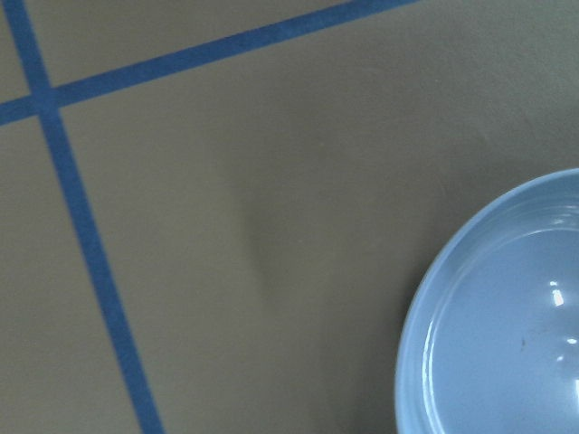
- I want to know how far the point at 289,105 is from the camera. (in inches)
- I'd say 8.3 inches.
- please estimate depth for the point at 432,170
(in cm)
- It's roughly 21.9 centimeters from the lens.
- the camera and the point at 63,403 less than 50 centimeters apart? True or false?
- True
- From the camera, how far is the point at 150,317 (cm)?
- I'd say 20.4 centimeters.
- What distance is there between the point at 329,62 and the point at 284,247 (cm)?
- Roughly 9.6 centimeters.
